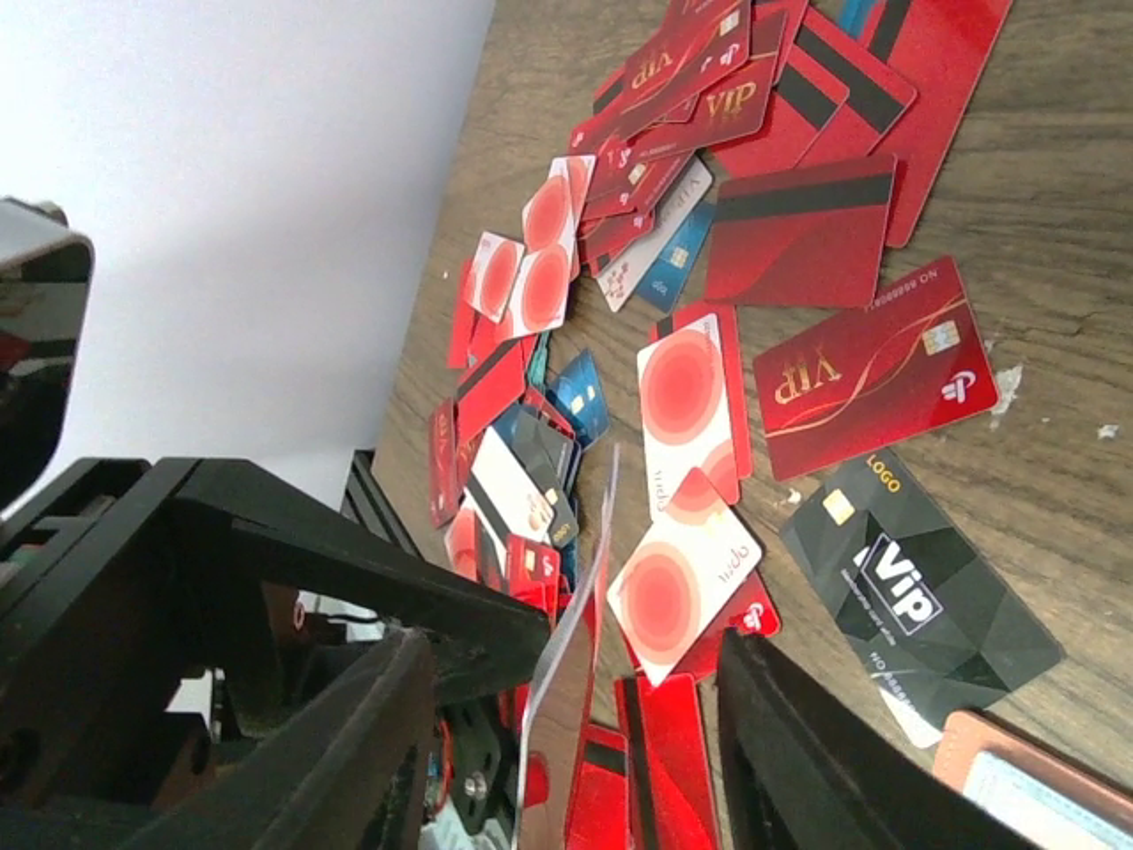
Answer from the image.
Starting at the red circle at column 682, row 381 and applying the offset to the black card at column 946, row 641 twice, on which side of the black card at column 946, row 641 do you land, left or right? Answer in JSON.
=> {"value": "right"}
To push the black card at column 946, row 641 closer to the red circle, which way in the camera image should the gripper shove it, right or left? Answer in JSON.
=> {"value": "left"}
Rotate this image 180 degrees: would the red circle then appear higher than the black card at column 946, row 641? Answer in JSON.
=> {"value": "no"}
